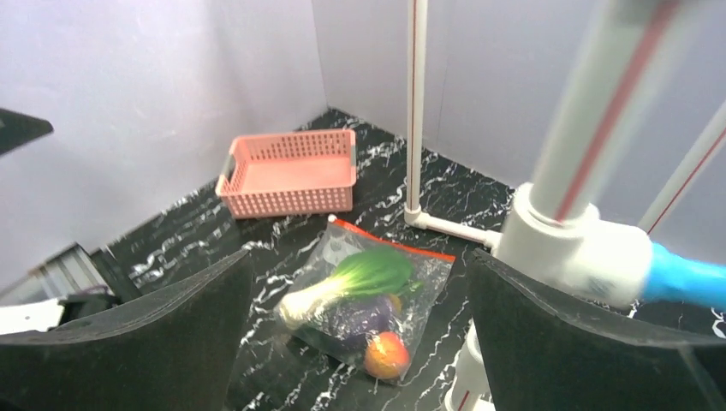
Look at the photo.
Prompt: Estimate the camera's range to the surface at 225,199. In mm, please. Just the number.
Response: 779

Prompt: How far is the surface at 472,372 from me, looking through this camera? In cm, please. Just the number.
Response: 28.2

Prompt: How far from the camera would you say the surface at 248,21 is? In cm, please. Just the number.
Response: 85.2

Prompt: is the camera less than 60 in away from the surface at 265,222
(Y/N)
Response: Y

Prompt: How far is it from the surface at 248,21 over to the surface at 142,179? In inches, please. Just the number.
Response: 17.1

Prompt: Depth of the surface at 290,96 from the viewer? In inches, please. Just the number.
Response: 41.1

